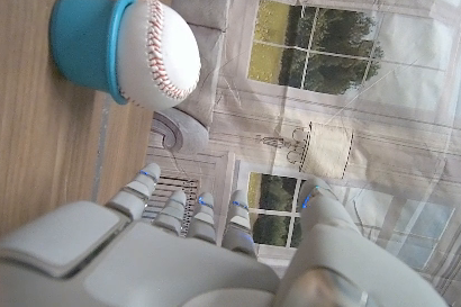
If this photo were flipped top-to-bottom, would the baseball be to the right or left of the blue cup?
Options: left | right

right

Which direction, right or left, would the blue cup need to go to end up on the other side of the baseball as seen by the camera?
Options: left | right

right

